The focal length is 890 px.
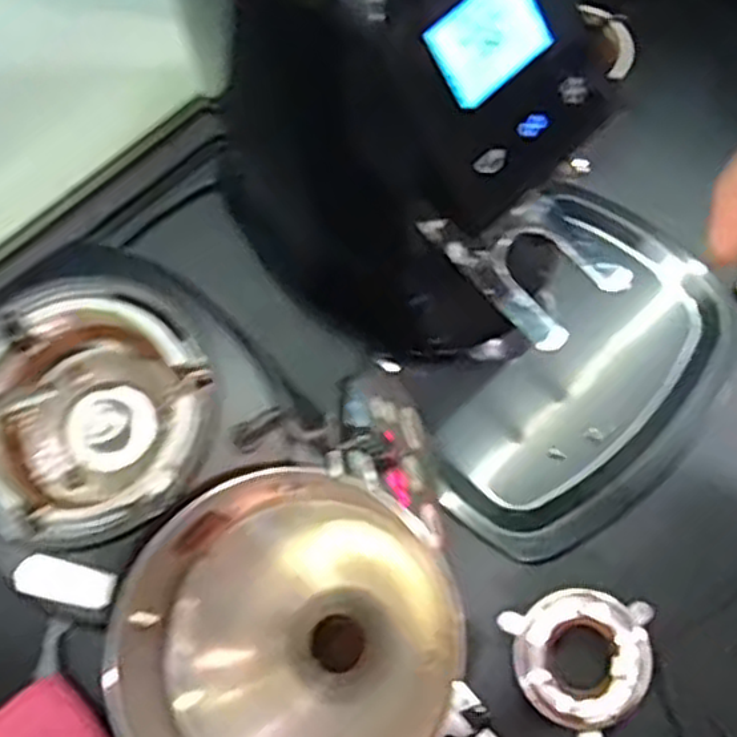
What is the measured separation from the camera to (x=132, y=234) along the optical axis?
26.00 inches

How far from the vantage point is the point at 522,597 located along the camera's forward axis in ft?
1.872

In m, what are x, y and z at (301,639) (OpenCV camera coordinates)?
(-0.032, 0.133, 0.449)

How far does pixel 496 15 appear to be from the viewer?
355mm

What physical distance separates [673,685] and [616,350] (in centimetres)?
21.5

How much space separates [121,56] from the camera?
2.546ft

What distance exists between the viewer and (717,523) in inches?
22.87

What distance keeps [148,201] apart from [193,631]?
34.5cm

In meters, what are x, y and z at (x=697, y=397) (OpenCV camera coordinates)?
(0.224, 0.019, 0.599)

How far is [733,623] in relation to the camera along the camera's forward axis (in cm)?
55.7

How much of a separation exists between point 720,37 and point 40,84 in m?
0.566

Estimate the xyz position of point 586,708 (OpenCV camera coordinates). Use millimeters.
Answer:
(124, 192, 509)

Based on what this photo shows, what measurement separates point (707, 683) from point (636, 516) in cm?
10.7

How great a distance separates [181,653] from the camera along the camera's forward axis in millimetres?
430

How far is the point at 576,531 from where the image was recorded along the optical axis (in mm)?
574

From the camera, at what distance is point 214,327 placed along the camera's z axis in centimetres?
35.0

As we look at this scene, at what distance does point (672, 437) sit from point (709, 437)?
25 millimetres

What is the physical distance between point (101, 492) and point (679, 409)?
395 millimetres
